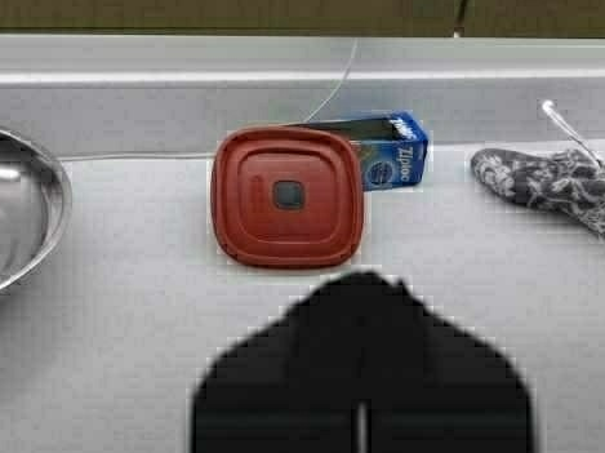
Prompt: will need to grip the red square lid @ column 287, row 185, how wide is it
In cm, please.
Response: 13.8 cm

